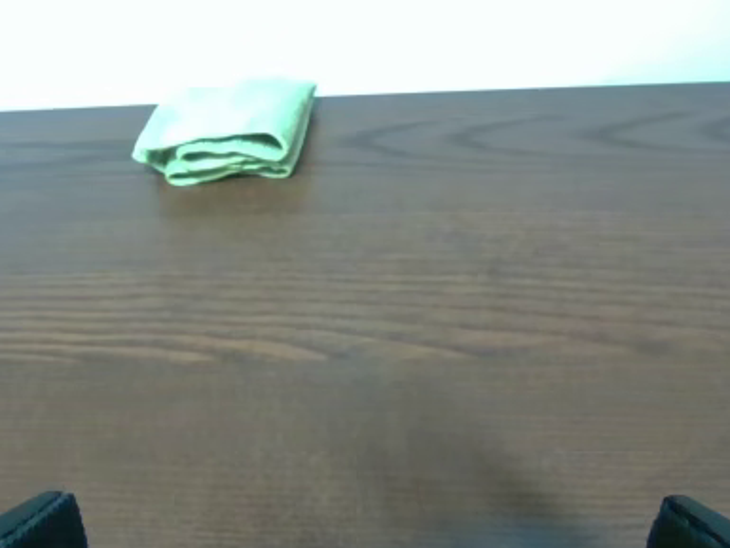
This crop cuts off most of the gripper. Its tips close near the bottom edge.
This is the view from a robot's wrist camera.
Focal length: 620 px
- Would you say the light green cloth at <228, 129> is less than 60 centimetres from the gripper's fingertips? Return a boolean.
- True
